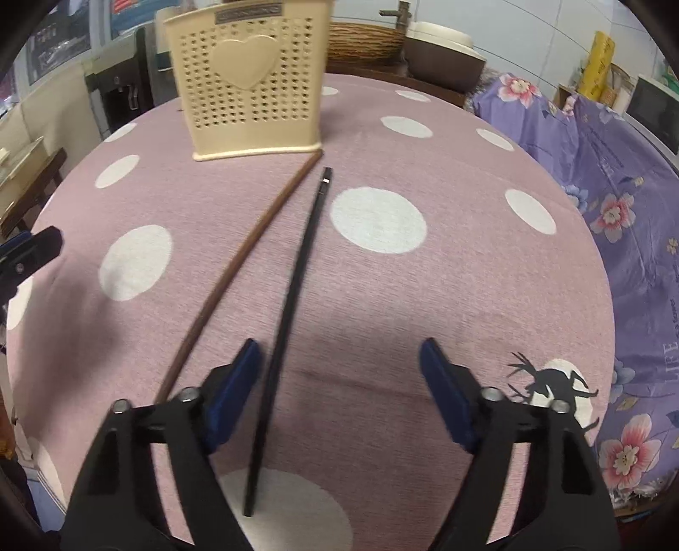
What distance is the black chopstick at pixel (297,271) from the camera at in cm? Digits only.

15.1

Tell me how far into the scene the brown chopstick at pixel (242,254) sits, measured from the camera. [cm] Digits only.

15.2

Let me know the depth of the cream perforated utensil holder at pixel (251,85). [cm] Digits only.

16.6

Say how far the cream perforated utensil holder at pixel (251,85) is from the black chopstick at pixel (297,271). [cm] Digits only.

16.4

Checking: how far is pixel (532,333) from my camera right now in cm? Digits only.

13.7

